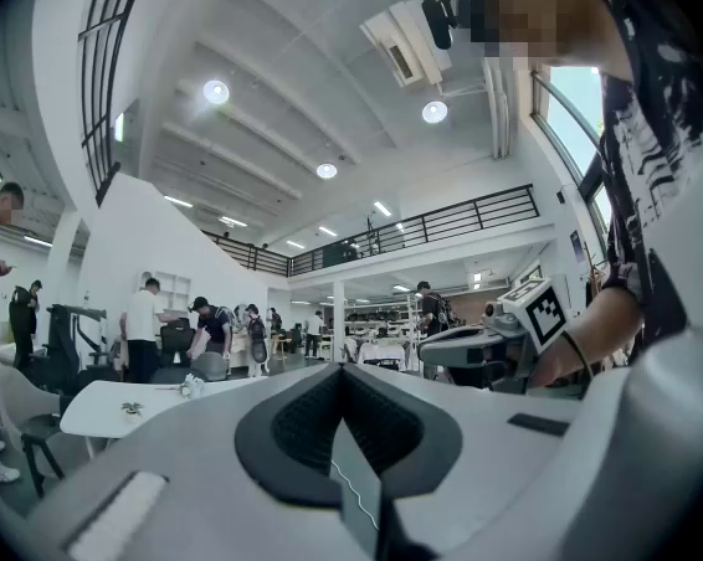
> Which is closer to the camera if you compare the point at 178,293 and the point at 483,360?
the point at 483,360
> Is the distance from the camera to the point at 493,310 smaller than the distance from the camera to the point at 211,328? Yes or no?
yes
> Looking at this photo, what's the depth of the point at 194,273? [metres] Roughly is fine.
3.1 meters
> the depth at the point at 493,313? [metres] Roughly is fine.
0.2 meters
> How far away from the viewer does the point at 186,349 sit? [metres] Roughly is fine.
2.1 meters
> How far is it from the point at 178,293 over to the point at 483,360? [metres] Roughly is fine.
4.3 meters
